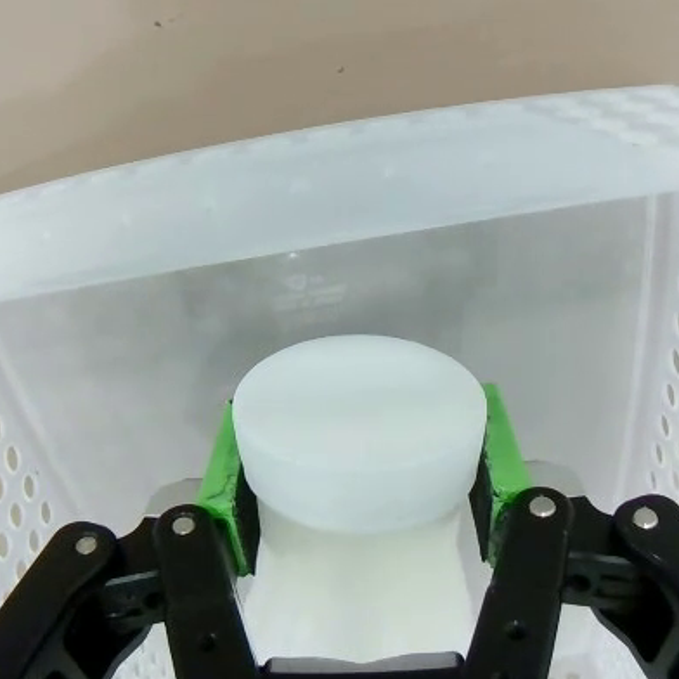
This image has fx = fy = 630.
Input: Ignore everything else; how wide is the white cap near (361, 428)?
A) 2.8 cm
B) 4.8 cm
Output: B
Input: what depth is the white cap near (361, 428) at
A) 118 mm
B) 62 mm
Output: A
